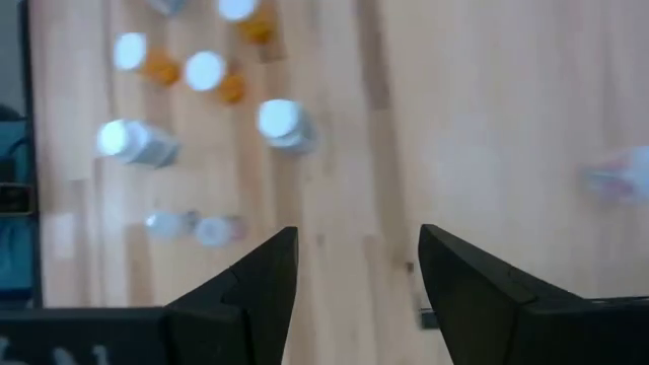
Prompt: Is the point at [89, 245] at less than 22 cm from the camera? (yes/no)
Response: no

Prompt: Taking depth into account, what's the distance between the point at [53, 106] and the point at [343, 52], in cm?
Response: Roughly 43.3 cm.

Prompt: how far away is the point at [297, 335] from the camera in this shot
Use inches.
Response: 15.8 in, roughly.

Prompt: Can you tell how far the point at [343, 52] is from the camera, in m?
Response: Looks like 0.411 m.

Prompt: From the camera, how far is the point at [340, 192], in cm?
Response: Its depth is about 40.2 cm.

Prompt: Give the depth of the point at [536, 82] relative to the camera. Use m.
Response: The camera is 0.370 m from the point at [536, 82].

